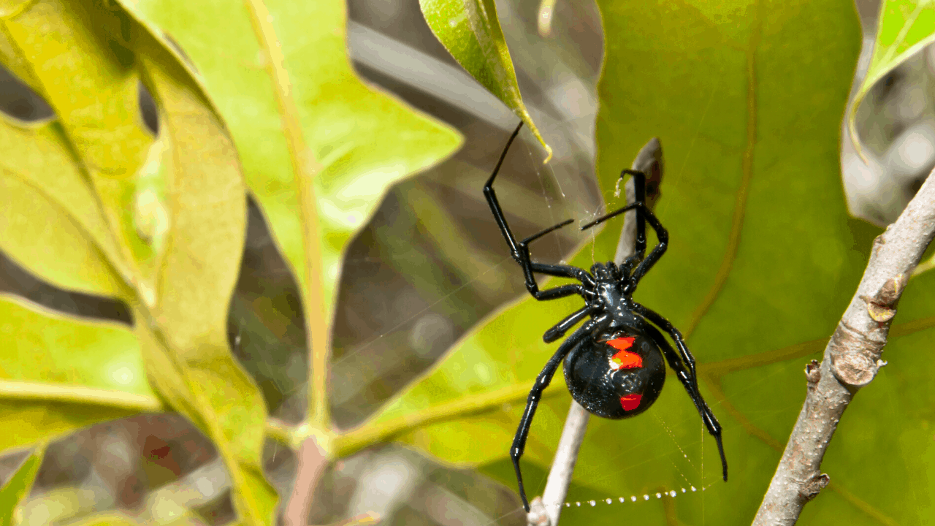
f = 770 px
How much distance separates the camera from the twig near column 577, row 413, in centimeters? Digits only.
7.0
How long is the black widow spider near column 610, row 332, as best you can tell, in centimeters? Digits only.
3.9
